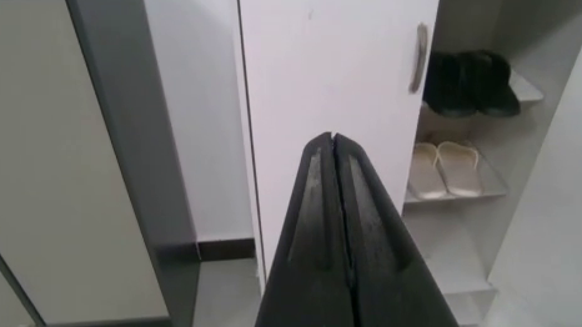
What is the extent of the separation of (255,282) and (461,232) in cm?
50.3

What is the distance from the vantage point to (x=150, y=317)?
2.537 feet

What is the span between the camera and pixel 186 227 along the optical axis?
36.63 inches

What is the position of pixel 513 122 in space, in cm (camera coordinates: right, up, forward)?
(40.0, 7.3, 71.6)

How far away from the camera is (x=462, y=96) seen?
0.596 meters

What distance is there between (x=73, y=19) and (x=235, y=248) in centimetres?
70.1

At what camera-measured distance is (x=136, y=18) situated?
0.658 meters

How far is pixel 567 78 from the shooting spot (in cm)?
57.7

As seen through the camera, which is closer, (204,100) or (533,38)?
(533,38)

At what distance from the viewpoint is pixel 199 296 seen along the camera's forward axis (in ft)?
3.202

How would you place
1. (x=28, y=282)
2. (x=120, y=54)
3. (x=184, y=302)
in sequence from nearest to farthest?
(x=120, y=54) < (x=28, y=282) < (x=184, y=302)

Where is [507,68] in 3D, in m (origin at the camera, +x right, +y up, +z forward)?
(0.348, 0.153, 0.642)

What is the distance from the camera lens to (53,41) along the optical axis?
470 millimetres

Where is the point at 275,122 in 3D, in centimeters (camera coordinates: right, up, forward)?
(-2.1, 5.4, 55.1)

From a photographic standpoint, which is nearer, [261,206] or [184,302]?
[261,206]

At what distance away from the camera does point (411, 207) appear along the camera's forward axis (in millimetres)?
980

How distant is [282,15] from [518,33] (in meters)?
0.460

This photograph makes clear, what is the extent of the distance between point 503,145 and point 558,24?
237mm

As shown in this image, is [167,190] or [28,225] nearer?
[28,225]

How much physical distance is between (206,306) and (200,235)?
171 millimetres

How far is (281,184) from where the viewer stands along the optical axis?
2.017ft

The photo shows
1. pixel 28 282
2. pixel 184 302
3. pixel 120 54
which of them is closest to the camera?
pixel 120 54

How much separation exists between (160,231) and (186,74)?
11.75 inches
